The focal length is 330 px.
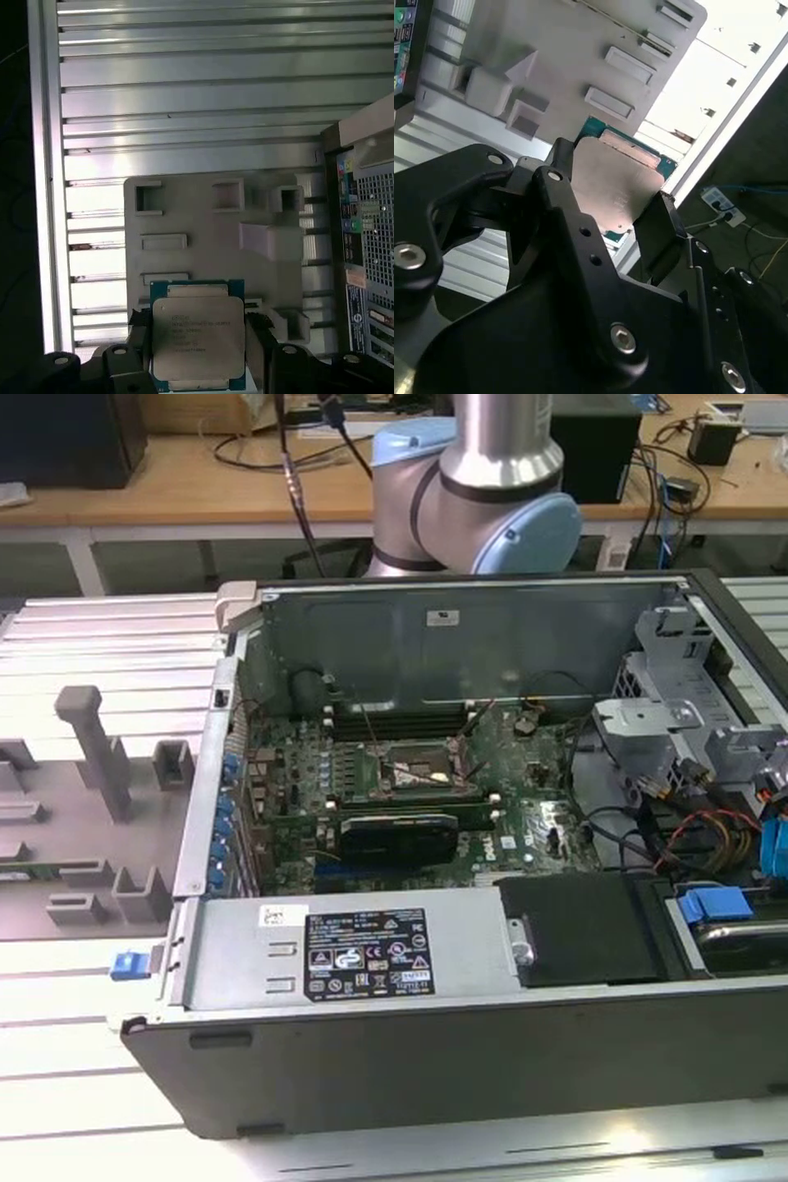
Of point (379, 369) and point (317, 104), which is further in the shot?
point (317, 104)

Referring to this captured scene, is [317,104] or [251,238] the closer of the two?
[251,238]

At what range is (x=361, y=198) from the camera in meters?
0.37

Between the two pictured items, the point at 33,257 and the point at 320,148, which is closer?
the point at 320,148

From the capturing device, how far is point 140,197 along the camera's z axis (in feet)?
1.24

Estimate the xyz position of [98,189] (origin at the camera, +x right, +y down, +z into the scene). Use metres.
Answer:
(-0.123, -0.010, 0.401)

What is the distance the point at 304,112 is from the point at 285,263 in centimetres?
19.5

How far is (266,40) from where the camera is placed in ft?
1.42

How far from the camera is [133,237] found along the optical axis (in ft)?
1.29

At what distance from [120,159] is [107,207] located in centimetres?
6.3

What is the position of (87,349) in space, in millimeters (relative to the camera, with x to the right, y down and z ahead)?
(-134, 187, 387)

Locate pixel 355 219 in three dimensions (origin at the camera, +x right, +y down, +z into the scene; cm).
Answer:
(18.1, 2.6, 38.1)

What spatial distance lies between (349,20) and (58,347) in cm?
56.5

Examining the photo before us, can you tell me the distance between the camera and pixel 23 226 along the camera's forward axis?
45.66 inches

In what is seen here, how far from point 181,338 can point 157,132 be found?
1.003 ft

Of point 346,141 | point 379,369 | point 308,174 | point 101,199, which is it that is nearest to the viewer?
point 379,369

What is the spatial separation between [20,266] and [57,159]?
3.093 feet

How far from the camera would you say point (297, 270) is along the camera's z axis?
16.27 inches

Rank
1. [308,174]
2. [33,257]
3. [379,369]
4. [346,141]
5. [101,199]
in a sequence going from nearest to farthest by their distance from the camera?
[379,369], [346,141], [101,199], [308,174], [33,257]

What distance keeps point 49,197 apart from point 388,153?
0.38 metres

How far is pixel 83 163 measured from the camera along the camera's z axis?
401 millimetres

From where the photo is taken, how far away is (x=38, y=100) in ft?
1.31

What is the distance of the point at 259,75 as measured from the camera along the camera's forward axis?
0.43 m
